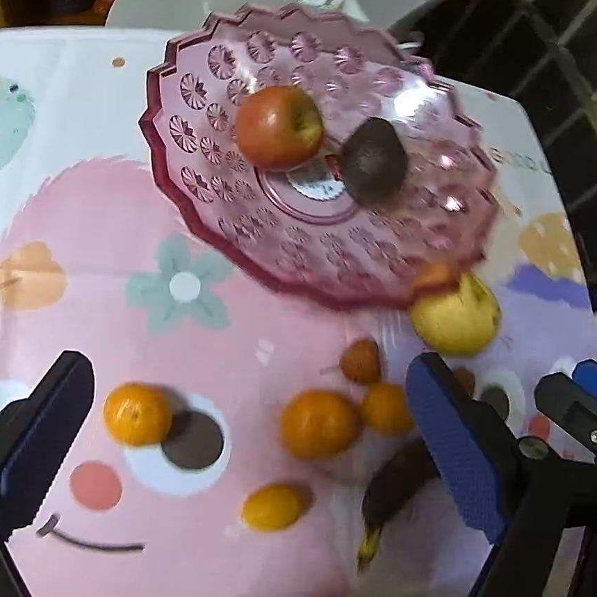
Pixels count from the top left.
### If fog creeps into the image from the bottom edge, which of the small orange near x=137, y=412 or the apple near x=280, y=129 is swallowed first?
The small orange.

### From the camera's view, does putting your hand on the right side of the apple and pushing move the apple toward the small orange near x=137, y=412?
Yes.

### If the photo were rotated a quarter turn counterclockwise, would the small orange near x=137, y=412 end up nearer the bottom or top?
Bottom.

### Which one would leave less free room on a small plate if set down on it, the pink fruit bowl near x=291, y=230 or the apple?
The pink fruit bowl.

### In standard image coordinates, where y grows downward, which of the apple or the small orange near x=137, y=412 has the larger y value?
The small orange.

